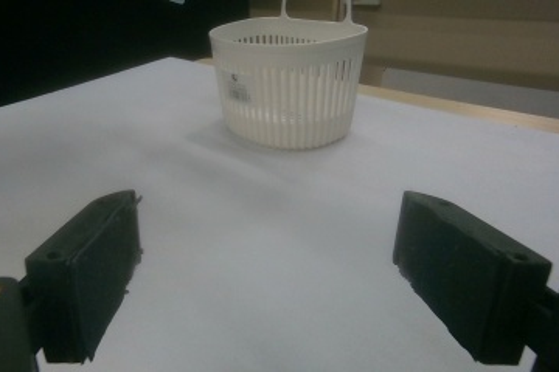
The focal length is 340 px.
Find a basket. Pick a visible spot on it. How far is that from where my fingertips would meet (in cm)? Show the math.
Where the fingertips would meet: at (263, 205), depth ≈ 11.2 cm
Basket: at (286, 58), depth ≈ 28.3 cm
Ahead = object depth − fingertip depth = 28.3 − 11.2 = 17.1 cm
Right of the fingertips ≈ 3.3 cm
Down from the fingertips ≈ -11.4 cm
Distance = √(ahead² + right² + down²) = √(17.1² + 3.3² + (-11.4)²) = 20.8 cm
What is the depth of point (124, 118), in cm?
43.9
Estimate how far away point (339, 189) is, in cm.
27.8
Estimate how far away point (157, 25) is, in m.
0.757
